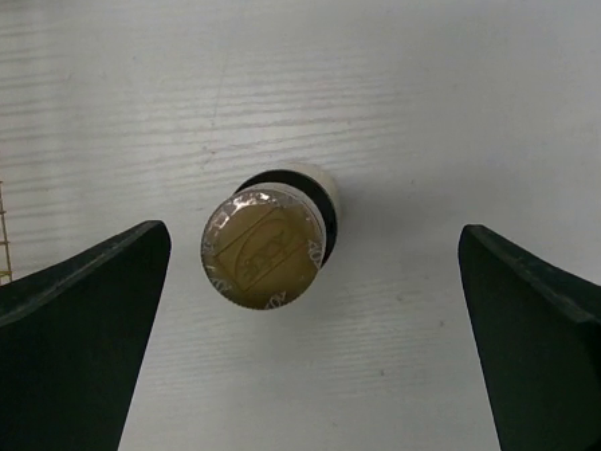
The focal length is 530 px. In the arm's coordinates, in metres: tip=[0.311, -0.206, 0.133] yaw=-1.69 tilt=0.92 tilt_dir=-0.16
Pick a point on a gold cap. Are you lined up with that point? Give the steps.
Gold cap: at (262, 248)
Where the gripper would land if lowered straight down: (313, 234)
Offset right in the image ≈ -0.011 m
Offset up in the image ≈ 0.000 m
Image right, in the arm's axes = (cos(yaw), sin(yaw)) = (cos(-1.69), sin(-1.69)) = (-0.119, -0.993)
Image up, in the arm's axes = (-sin(yaw), cos(yaw)) = (0.993, -0.119)
Move = offset right × image right + offset up × image up = -0.011 × (-0.119, -0.993) + 0.000 × (0.993, -0.119) = (0.001, 0.011) m
New position = tip + move = (0.311, -0.206) + (0.001, 0.011) = (0.312, -0.195) m
Distance to move = √(0.001² + 0.011²) = 0.011 m
Lined up (within 0.02 m)? 0.011 < 0.02, so yes
